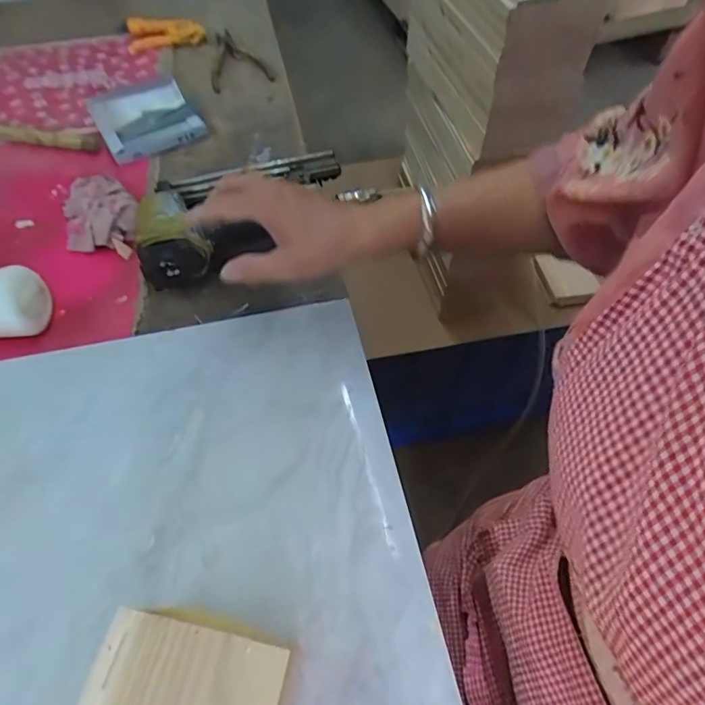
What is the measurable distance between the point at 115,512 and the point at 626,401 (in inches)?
13.64

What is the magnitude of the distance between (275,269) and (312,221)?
0.047 meters

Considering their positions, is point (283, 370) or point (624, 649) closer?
point (624, 649)

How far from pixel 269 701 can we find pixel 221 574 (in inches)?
4.15

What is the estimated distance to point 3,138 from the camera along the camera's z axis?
0.664 meters

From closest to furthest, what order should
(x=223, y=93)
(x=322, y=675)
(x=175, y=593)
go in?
(x=322, y=675) → (x=175, y=593) → (x=223, y=93)

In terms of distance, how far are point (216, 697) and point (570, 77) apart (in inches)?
23.88

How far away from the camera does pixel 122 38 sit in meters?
0.830

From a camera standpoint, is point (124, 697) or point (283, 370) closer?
point (124, 697)

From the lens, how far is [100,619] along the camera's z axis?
322 mm

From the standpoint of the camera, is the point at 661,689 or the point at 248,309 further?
the point at 248,309

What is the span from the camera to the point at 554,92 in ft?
1.681

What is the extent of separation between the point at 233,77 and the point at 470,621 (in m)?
0.756

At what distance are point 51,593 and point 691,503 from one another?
14.80 inches

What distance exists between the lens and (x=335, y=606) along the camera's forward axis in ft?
1.075

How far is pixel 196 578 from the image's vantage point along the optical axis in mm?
340

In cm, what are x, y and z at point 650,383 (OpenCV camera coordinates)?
(11.2, 1.1, 18.2)

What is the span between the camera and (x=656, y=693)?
0.529 feet

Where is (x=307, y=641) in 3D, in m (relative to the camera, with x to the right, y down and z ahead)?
(-0.029, 0.187, 0.314)

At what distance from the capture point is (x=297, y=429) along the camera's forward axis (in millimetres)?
399

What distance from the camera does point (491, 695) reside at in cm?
37.4

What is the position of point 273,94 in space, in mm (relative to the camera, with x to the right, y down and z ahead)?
(-116, -380, 718)

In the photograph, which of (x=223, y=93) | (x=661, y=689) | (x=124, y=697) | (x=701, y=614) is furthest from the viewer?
(x=223, y=93)
